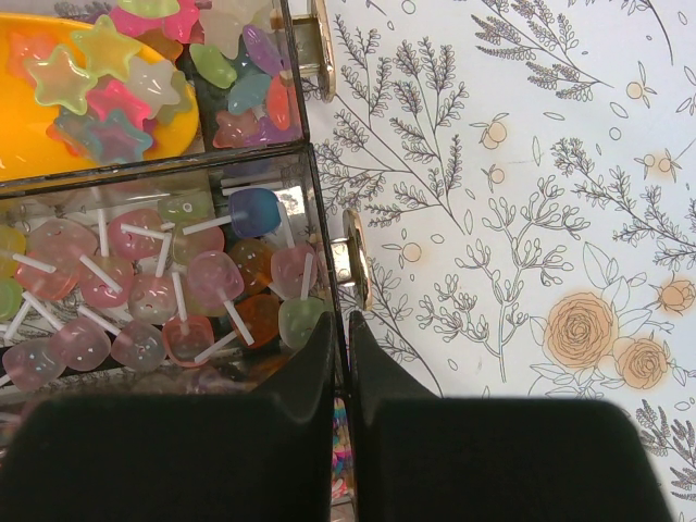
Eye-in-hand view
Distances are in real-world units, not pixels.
> Distance between pixel (530, 25) and pixel (309, 268) please
0.153 metres.
> How much farther from the viewer is pixel (110, 29) than pixel (546, 447)?
0.116 metres.
> Pixel (309, 268) and pixel (548, 448): which is further from the camera?
Pixel (309, 268).
> dist pixel (676, 384) to pixel (546, 447)?
0.254 metres.
